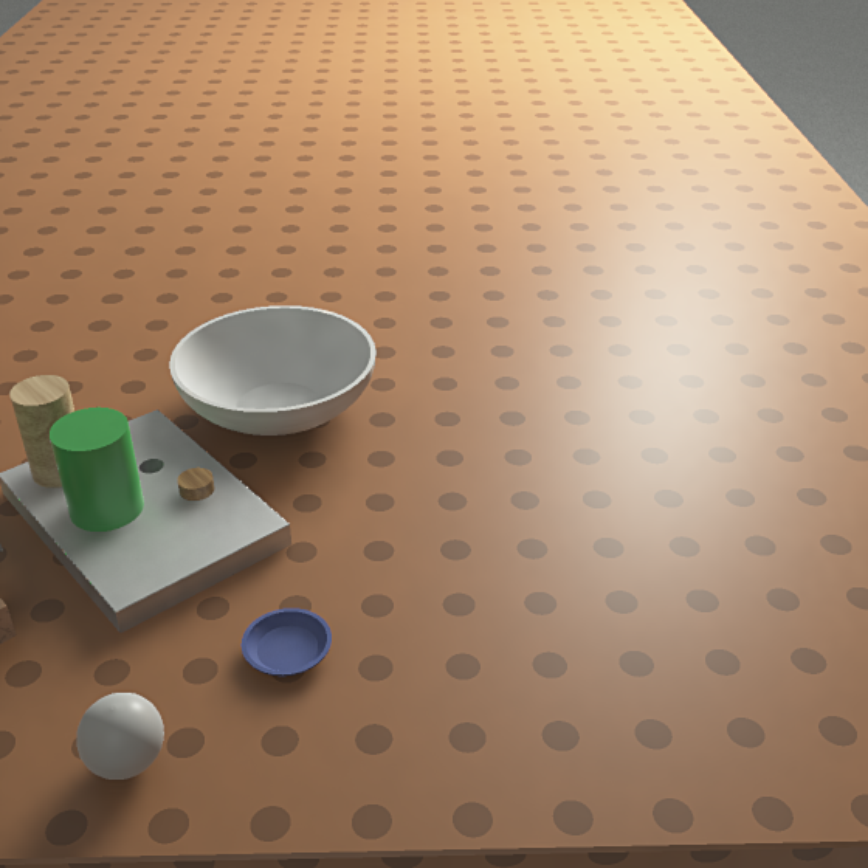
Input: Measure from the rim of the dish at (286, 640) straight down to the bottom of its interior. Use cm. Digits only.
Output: 0.6
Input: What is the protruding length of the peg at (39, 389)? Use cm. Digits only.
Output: 6.7
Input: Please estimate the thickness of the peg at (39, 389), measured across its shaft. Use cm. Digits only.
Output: 3.7
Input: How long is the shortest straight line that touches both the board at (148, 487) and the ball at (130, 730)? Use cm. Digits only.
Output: 7.4
